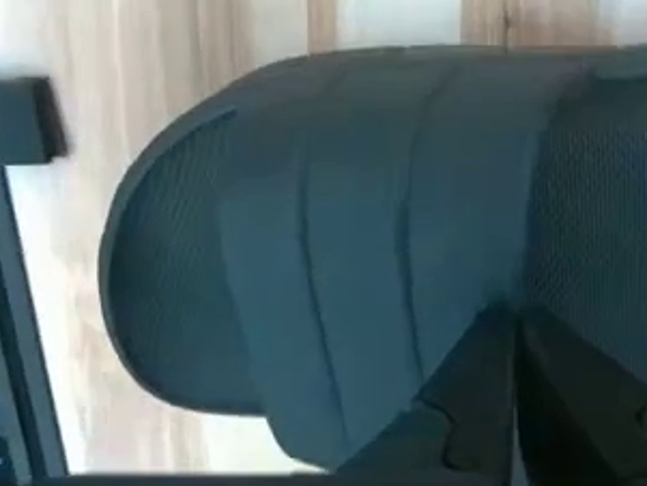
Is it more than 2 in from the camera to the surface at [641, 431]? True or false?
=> true
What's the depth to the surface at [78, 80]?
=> Around 8.5 in.
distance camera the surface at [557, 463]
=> Approximately 3.0 in.
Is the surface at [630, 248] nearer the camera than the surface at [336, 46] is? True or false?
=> true
